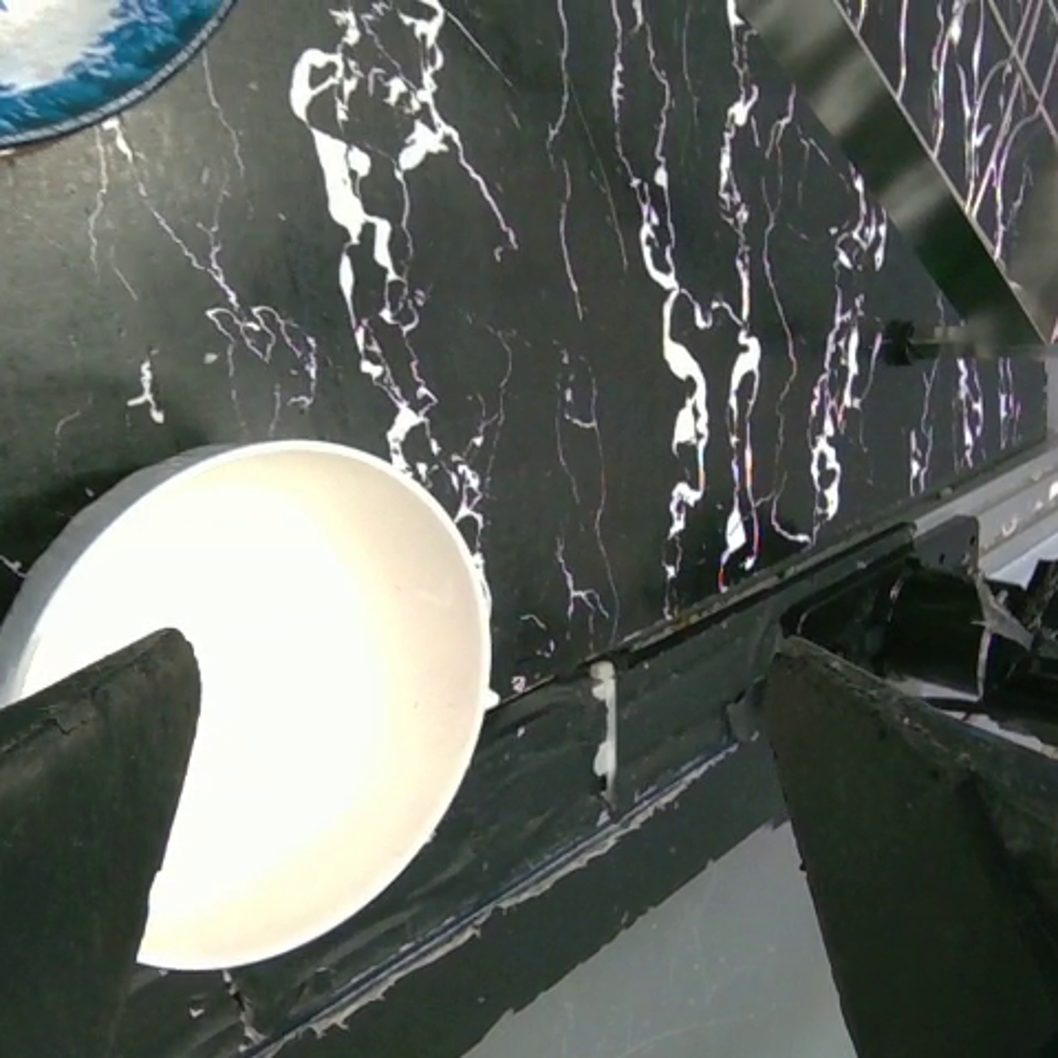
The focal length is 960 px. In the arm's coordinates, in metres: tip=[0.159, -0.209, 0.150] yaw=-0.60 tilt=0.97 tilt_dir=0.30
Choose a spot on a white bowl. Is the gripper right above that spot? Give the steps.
White bowl: at (281, 549)
Going straight down, the gripper lands at: (164, 547)
Error right in the image: about 0.026 m
Error up in the image: about -0.003 m
Image right, in the arm's axes = (cos(yaw), sin(yaw)) = (cos(-0.60), sin(-0.60)) = (0.825, -0.565)
Image up, in the arm's axes = (-sin(yaw), cos(yaw)) = (0.565, 0.825)
Move = error right * image right + error up * image up = 0.026 * (0.825, -0.565) + (-0.003) * (0.565, 0.825) = (0.020, -0.017) m
Target = tip + move = (0.159, -0.209) + (0.020, -0.017) = (0.179, -0.226) m
Distance to move = sqrt(0.020^2 + (-0.017)^2) = 0.026 m
Lined up (within 0.02 m)? 0.026 >= 0.02, so no
